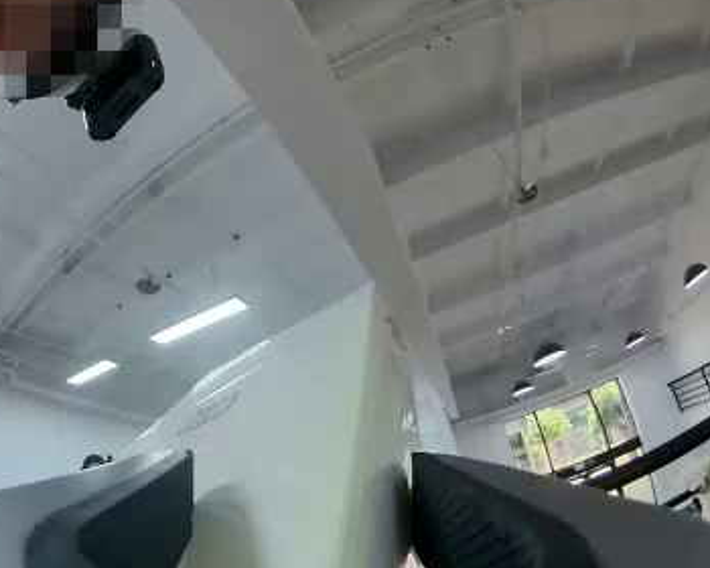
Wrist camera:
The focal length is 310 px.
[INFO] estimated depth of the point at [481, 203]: 362 cm
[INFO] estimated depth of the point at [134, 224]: 246 cm
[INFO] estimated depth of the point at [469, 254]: 430 cm
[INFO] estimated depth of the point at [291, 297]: 415 cm
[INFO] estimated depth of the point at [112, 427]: 422 cm
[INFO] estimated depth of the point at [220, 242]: 300 cm
